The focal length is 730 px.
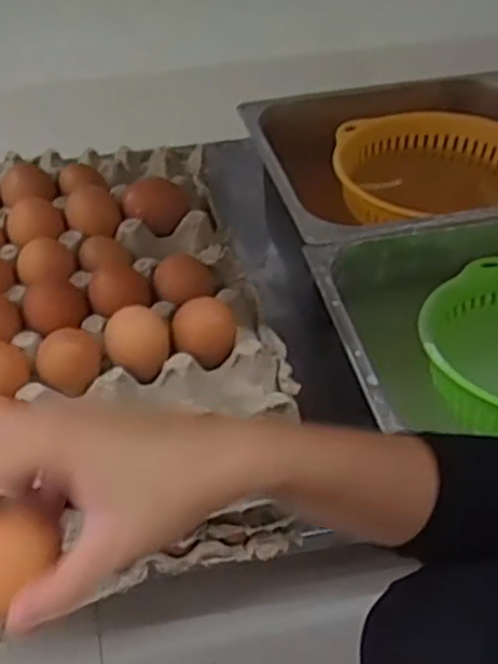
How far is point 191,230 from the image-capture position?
0.585 meters

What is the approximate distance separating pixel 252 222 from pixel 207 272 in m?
0.435

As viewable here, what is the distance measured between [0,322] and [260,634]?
393 mm

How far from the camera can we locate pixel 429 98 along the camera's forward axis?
853 millimetres

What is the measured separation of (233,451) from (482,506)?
0.171 m

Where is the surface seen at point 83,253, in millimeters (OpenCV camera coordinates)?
(-122, -57, 543)

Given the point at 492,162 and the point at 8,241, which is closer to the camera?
the point at 8,241

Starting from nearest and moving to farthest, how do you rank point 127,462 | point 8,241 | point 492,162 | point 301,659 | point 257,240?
point 127,462, point 8,241, point 301,659, point 492,162, point 257,240

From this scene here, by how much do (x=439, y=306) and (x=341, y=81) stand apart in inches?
44.87

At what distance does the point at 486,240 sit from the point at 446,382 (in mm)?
170

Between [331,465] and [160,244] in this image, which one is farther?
[160,244]

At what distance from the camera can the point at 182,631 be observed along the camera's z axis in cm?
66.7

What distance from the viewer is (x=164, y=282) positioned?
0.519 m

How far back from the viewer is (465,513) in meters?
0.395

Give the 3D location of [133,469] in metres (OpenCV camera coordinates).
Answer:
(-0.047, 0.056, 0.291)

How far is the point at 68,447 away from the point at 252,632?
0.459 meters

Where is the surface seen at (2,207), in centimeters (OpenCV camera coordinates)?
(-20.0, -10.0, 59.8)

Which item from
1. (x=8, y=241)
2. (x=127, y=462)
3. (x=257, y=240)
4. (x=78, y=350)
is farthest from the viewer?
(x=257, y=240)

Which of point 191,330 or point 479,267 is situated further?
point 479,267

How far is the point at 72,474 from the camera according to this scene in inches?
11.52

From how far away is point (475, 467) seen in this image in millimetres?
403

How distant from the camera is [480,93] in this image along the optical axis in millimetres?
852

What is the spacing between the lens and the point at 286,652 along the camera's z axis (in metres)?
0.671
